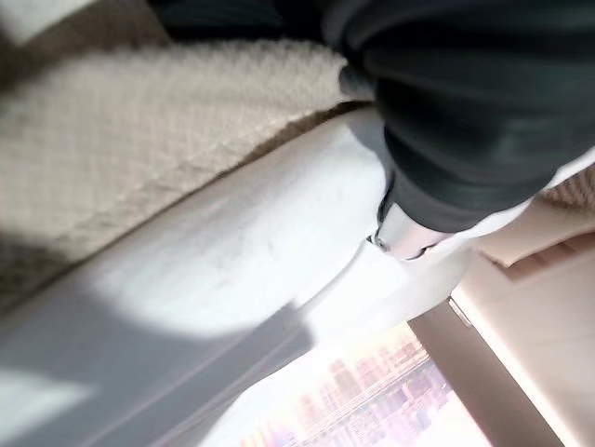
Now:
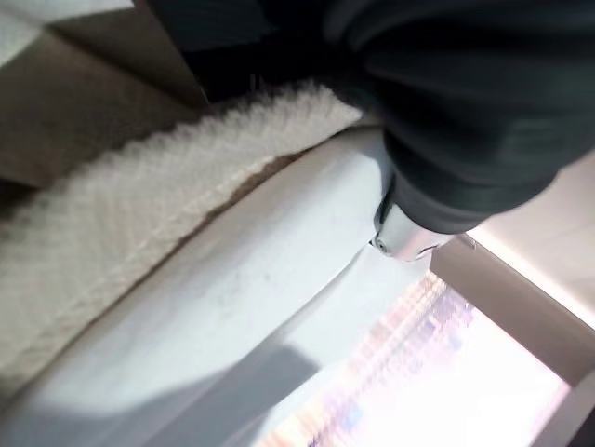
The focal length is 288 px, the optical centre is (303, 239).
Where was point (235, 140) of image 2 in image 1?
moved
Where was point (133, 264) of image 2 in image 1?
moved
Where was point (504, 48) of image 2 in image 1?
on the gripper
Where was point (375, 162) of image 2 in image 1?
moved
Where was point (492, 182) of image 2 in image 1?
on the gripper
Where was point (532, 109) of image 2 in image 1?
on the gripper
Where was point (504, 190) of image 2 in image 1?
on the gripper
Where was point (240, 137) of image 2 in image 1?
moved
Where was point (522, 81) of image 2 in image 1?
on the gripper
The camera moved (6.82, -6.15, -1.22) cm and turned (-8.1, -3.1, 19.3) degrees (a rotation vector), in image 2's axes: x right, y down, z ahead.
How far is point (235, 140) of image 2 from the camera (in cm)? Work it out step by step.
Same point in image 1: it moved, so can't triangulate
Depth ≈ 6.6 cm
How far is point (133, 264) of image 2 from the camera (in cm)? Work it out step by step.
Same point in image 1: it moved, so can't triangulate
Depth ≈ 6.9 cm
